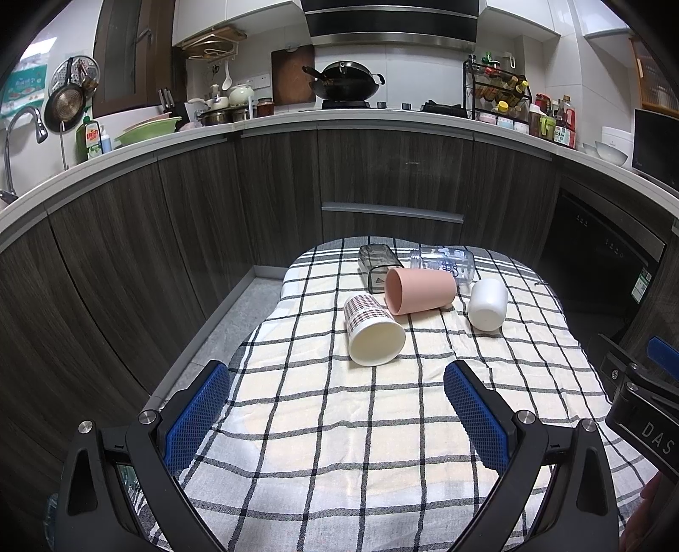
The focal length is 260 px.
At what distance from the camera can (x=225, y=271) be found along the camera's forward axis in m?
1.07

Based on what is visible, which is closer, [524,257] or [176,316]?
[176,316]

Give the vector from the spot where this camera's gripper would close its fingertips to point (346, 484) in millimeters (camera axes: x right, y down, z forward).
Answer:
(9, 156, 72)

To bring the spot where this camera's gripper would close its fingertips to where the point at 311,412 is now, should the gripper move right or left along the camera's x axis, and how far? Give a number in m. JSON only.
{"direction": "left", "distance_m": 0.029}

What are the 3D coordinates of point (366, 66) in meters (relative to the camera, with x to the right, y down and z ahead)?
(0.164, -1.227, 1.042)

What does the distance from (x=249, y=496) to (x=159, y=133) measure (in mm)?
1259

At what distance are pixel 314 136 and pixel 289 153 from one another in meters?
0.13

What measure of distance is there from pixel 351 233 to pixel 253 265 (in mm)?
551

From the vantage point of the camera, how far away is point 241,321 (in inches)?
43.38

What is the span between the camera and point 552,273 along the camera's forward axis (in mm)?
779

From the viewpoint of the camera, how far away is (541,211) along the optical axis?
79.1 centimetres

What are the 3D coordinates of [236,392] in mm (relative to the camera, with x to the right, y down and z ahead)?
(-127, 132, 295)

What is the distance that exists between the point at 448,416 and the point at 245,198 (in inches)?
45.19

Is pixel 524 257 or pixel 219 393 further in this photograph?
pixel 524 257

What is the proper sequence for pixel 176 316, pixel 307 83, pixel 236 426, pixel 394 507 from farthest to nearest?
pixel 307 83
pixel 176 316
pixel 236 426
pixel 394 507

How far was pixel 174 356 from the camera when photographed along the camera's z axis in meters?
0.79

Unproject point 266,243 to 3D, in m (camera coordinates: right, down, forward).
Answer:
(-0.340, -0.216, 1.217)

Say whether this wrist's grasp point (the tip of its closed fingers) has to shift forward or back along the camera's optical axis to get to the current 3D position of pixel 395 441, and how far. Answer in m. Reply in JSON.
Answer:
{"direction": "forward", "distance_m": 0.110}

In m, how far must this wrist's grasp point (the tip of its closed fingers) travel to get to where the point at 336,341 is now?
0.24

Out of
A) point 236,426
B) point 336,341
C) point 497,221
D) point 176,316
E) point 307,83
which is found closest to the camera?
point 236,426

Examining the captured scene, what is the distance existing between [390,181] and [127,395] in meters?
1.17

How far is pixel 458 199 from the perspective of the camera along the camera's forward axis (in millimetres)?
890

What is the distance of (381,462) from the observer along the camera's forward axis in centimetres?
22.2

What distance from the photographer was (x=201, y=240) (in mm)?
878

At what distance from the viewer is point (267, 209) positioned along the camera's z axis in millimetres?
1105

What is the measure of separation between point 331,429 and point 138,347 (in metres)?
0.70

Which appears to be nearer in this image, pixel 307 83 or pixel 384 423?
pixel 384 423
